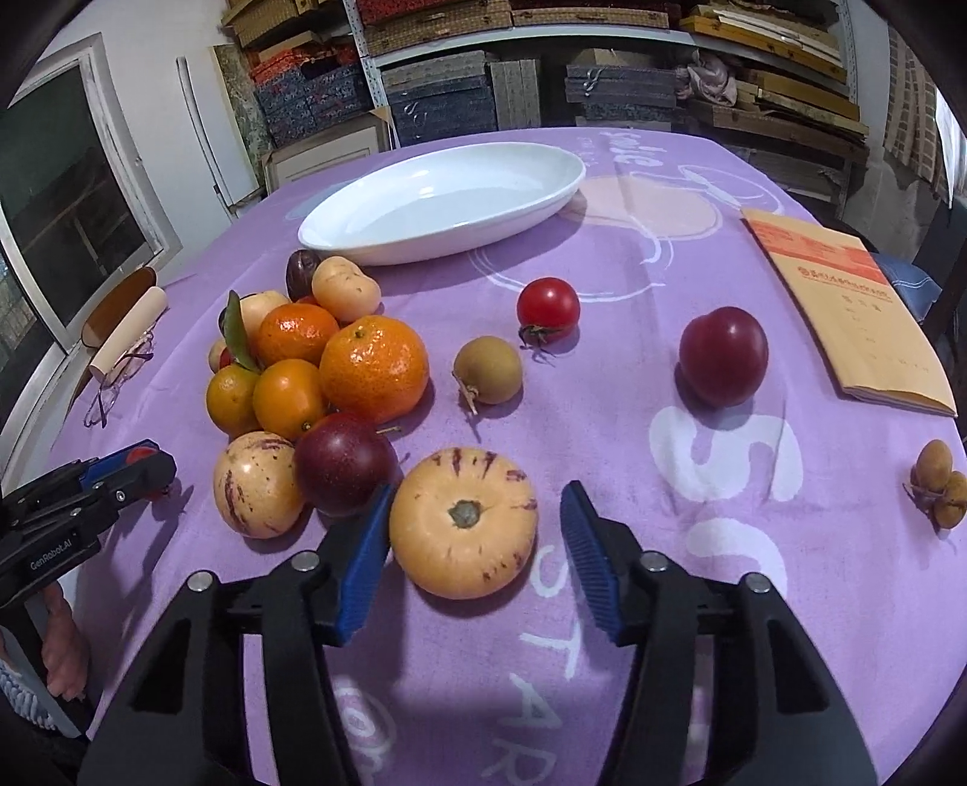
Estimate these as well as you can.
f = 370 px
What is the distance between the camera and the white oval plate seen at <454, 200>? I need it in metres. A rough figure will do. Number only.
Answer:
0.32
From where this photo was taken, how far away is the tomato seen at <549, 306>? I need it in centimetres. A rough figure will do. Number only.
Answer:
16
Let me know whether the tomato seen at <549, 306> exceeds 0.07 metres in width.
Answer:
Nope
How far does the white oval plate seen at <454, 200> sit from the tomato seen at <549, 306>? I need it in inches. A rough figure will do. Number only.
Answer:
9
